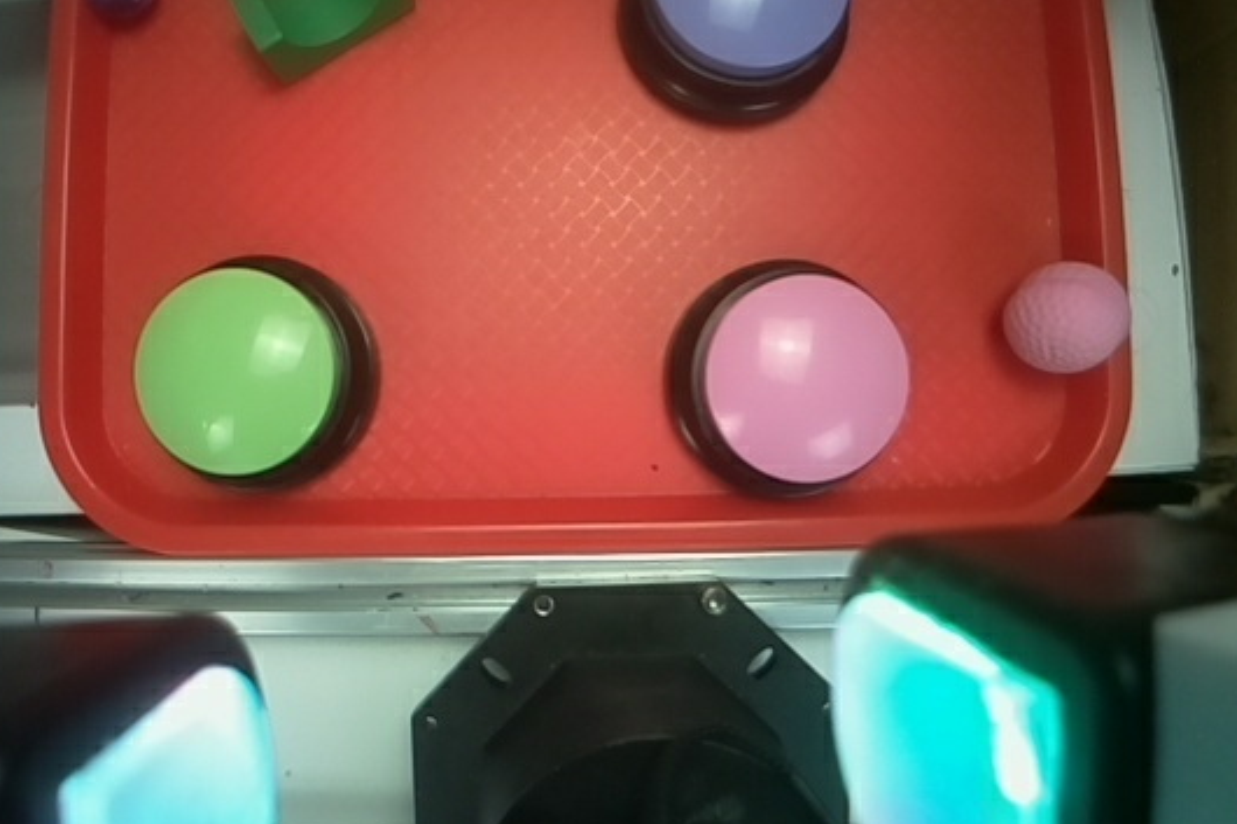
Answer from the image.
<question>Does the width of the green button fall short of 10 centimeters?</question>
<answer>yes</answer>
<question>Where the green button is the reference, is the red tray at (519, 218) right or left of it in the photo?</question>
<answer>right</answer>
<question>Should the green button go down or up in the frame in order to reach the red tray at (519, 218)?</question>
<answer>up</answer>
